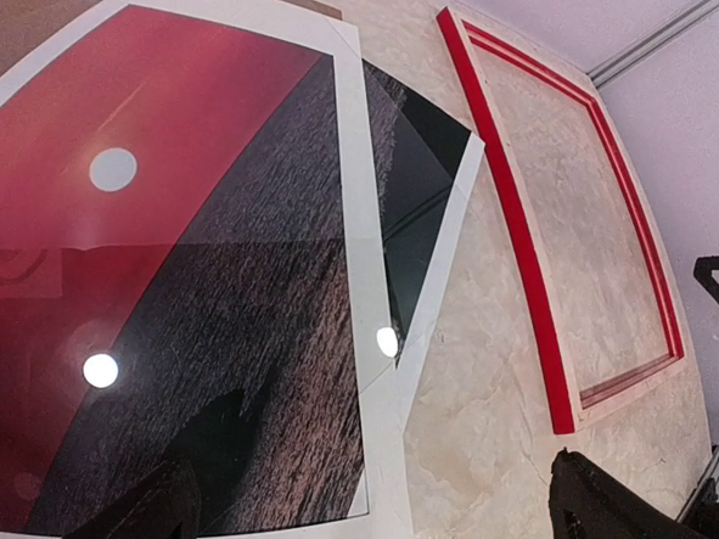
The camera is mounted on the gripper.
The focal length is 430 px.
distance camera point (409,116)
[A] 0.31 meters
[B] 0.69 meters
[C] 0.14 meters

A

Depth to point (235,185), please.
[A] 0.46 meters
[B] 0.05 meters
[C] 0.22 meters
[D] 0.11 meters

C

What's the depth of point (408,535) in this frame?
[A] 0.10 meters
[B] 0.20 meters

B

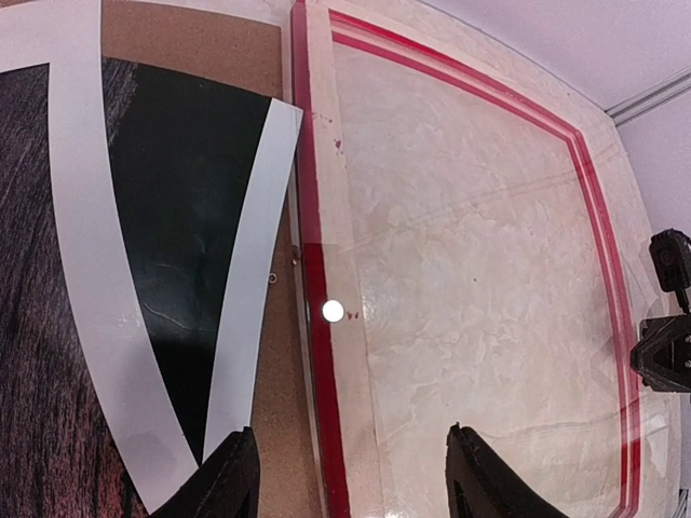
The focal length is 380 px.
distance camera point (238,419)
[A] 0.13 meters
[B] 0.03 meters
[C] 0.06 meters

A

Depth to point (32,192), please.
[A] 0.06 meters
[B] 0.11 meters
[C] 0.04 meters

B

What's the depth of point (379,474) in this frame?
[A] 0.23 meters
[B] 0.15 meters
[C] 0.09 meters

B

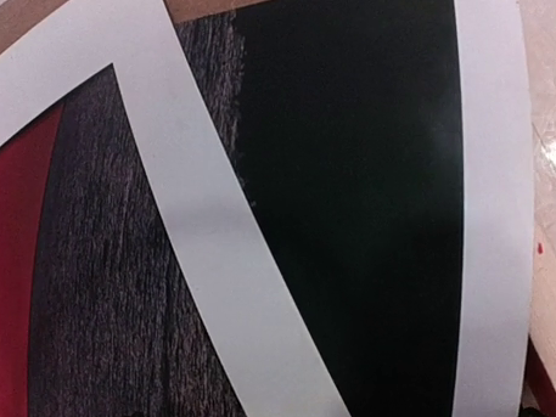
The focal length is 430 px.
distance camera point (419,269)
[A] 0.01 meters
[B] 0.05 meters
[C] 0.03 meters
[D] 0.09 meters

D

Depth to point (24,50), please.
[A] 0.30 meters
[B] 0.16 meters

B

What's the depth of point (156,389) in this frame?
[A] 0.03 meters
[B] 0.11 meters
[C] 0.01 meters
[D] 0.06 meters

B

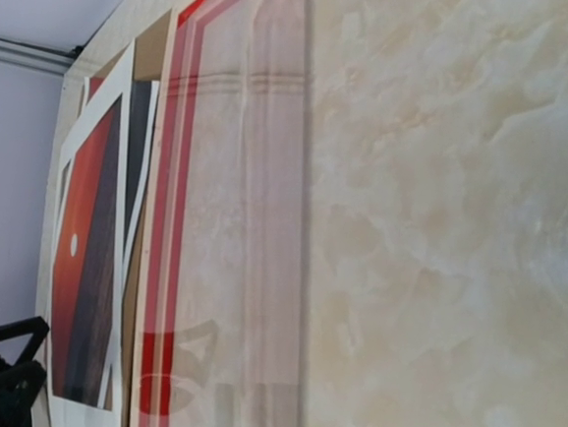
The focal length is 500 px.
distance camera point (521,75)
[A] 0.16 meters
[B] 0.07 meters

A

Depth to point (452,334), please.
[A] 0.16 meters
[B] 0.10 meters
[C] 0.26 meters
[D] 0.06 meters

A

What's the depth of point (174,92) in this frame?
[A] 0.62 meters
[B] 0.22 meters
[C] 0.37 meters

C

